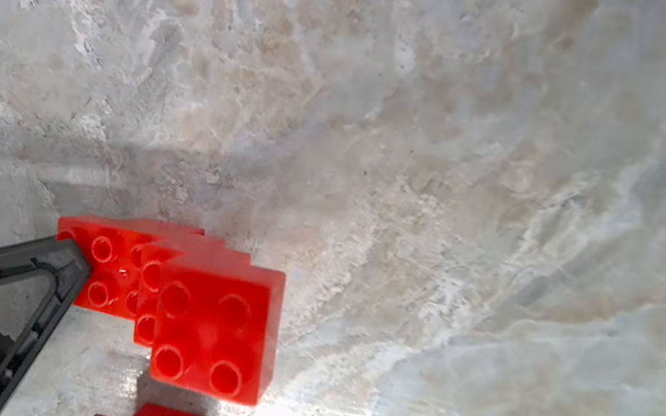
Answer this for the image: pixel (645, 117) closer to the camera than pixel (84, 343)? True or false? True.
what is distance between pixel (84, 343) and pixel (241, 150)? The real-world distance between pixel (84, 343) and pixel (241, 150) is approximately 4.8 inches.
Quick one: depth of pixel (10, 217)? Pixel (10, 217) is at a depth of 8.8 inches.
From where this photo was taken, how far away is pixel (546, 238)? Pixel (546, 238) lies at roughly 7.8 inches from the camera.
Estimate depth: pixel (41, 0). The depth at pixel (41, 0) is 8.3 inches.
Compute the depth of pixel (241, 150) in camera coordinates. The range from the camera to pixel (241, 150) is 8.1 inches.
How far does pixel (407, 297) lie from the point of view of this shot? Seen from the camera, pixel (407, 297) lies at a depth of 8.0 inches.
